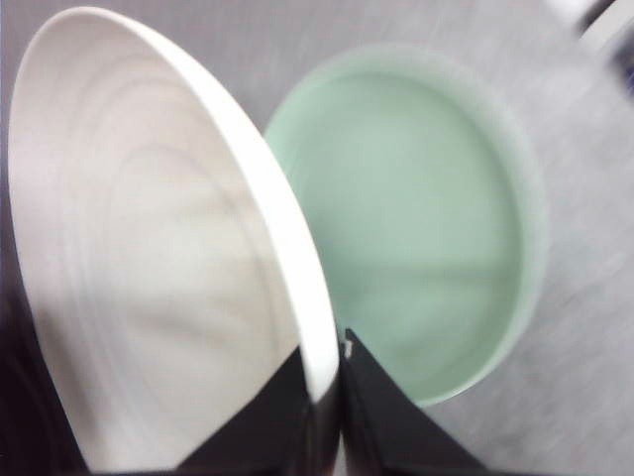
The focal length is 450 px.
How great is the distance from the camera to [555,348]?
419mm

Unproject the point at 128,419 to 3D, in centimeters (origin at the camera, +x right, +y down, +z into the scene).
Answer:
(-9.4, 8.5, 21.1)

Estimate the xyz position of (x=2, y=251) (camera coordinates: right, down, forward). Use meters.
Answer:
(-0.212, 0.009, 0.293)

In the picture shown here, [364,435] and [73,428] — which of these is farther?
[73,428]

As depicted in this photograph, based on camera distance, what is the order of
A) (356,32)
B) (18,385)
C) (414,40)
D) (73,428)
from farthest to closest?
(414,40) → (356,32) → (18,385) → (73,428)

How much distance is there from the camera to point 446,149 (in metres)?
0.248

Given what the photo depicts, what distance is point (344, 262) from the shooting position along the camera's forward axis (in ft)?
1.001

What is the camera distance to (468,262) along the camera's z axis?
0.248m

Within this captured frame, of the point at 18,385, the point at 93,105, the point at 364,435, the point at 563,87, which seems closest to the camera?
the point at 364,435

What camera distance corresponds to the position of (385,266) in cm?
28.6

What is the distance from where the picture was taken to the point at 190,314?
0.576ft

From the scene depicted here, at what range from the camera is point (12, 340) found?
9.95 inches

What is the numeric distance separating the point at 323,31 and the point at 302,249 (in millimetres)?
449

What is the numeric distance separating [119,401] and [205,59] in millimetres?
309

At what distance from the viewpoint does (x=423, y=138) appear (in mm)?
256

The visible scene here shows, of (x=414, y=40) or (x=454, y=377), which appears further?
(x=414, y=40)

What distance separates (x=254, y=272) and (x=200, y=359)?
0.052 m

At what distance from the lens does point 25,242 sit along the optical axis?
229mm

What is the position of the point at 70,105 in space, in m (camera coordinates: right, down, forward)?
(-0.105, -0.053, 0.184)

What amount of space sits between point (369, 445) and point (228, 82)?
390 millimetres

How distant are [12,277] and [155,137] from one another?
187 mm

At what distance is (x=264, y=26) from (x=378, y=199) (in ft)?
0.897

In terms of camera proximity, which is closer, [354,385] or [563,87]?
[354,385]
